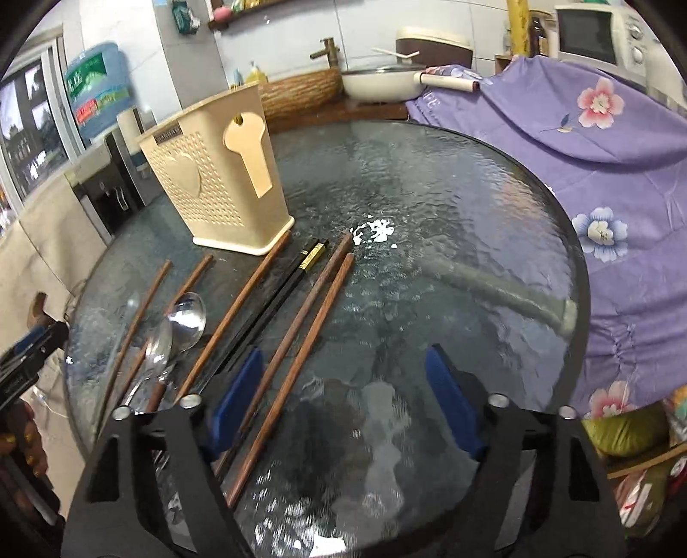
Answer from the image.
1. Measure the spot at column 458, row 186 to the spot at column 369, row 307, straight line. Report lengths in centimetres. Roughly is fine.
21
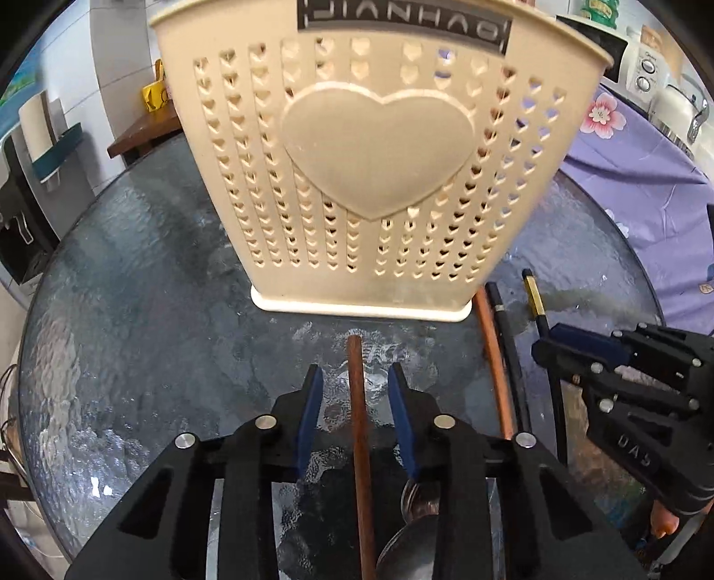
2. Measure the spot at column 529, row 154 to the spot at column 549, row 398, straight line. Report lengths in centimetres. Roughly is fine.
14
